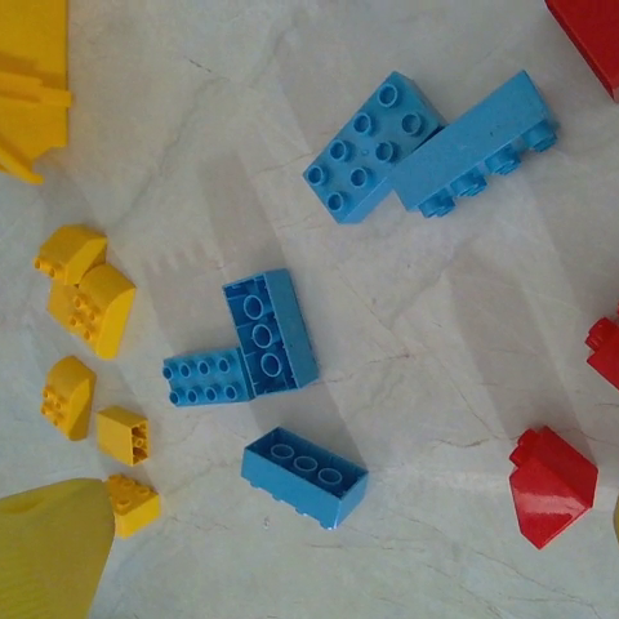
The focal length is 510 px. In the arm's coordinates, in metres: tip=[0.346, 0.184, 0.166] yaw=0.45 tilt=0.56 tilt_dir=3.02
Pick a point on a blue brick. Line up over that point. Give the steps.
Blue brick: pixel (399, 119)
Going straight down, the gripper lands at: (519, 338)
Gap right in the picture ≈ -0.048 m
Gap up in the picture ≈ 0.094 m
Picture right, in the arm's axes = (cos(yaw), sin(yaw)) = (cos(0.45), sin(0.45)) = (0.900, 0.435)
Picture up, in the arm's axes = (-sin(yaw), cos(yaw)) = (-0.435, 0.900)
Move = gap right × picture right + gap up × picture up = -0.048 × (0.900, 0.435) + 0.094 × (-0.435, 0.900) = (-0.084, 0.064) m
New position = tip + move = (0.346, 0.184) + (-0.084, 0.064) = (0.262, 0.248) m
Length of the move = √((-0.084)² + 0.064²) = 0.106 m
Lined up already (within 0.02 m)? 0.106 ≥ 0.02, so no
